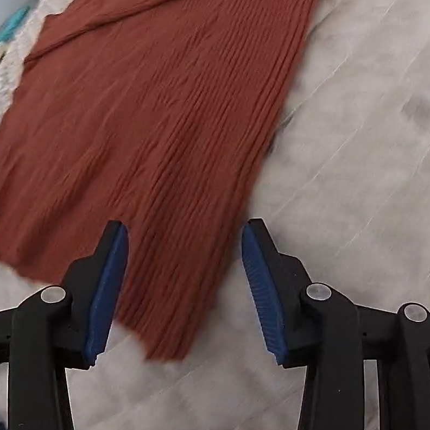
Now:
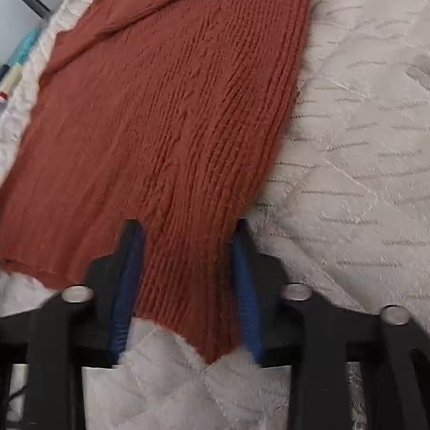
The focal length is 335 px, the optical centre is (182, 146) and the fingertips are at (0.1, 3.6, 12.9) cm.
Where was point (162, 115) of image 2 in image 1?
[144, 119]
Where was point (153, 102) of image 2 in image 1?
[137, 104]
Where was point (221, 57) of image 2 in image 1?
[211, 67]
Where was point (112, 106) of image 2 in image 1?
[96, 101]
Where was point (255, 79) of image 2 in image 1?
[243, 95]
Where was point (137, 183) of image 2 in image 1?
[110, 184]
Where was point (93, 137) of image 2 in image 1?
[74, 130]
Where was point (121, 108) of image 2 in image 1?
[105, 104]
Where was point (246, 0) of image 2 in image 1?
[245, 11]
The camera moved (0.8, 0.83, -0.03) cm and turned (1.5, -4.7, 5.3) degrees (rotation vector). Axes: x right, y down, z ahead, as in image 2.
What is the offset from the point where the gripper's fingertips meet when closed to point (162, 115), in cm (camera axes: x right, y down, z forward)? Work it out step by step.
Same point in image 1: (144, 119)
Lens distortion: small
Without the rotation = (144, 119) rotated by (-1.5, 4.7, -5.3) degrees = (170, 130)
Shift in y = 130 - 115 = 15 px
Pixels from centre = 130 - 146 = -16 px
Depth = (focal length * move down - pixels from centre * move ahead) / shift = (335 * 0.83 - (-16) * (-0.03)) / 15 = (278.05 - 0.48) / 15 = 277.57 / 15 = 18.5 cm
Right of the camera = (x - centre x) * depth / focal length = (162 - 182) * 18.5 / 335 = -1.1 cm
Down from the camera = (y - centre y) * depth / focal length = (115 - 146) * 18.5 / 335 = -1.7 cm
From the fingertips = (right, down, depth) - fingertips = (-1.1, -1.7, 18.5) - (0.1, 3.6, 12.9) = (-1.2, -5.3, 5.6) cm
Between the fingers? no
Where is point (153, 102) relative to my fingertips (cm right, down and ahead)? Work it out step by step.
Same point in image 1: (137, 104)
Lens distortion: small
Without the rotation = (137, 104) rotated by (-1.5, 4.7, -5.3) degrees = (162, 116)
Shift in y = 116 - 102 = 14 px
Pixels from centre = 116 - 146 = -30 px
Depth = (focal length * move down - pixels from centre * move ahead) / shift = (335 * 0.83 - (-30) * (-0.03)) / 14 = (278.05 - 0.9) / 14 = 277.15 / 14 = 19.8 cm
Right of the camera = (x - centre x) * depth / focal length = (153 - 182) * 19.8 / 335 = -1.7 cm
Down from the camera = (y - centre y) * depth / focal length = (102 - 146) * 19.8 / 335 = -2.6 cm
From the fingertips = (right, down, depth) - fingertips = (-1.7, -2.6, 19.8) - (0.1, 3.6, 12.9) = (-1.8, -6.2, 6.9) cm
Between the fingers? no
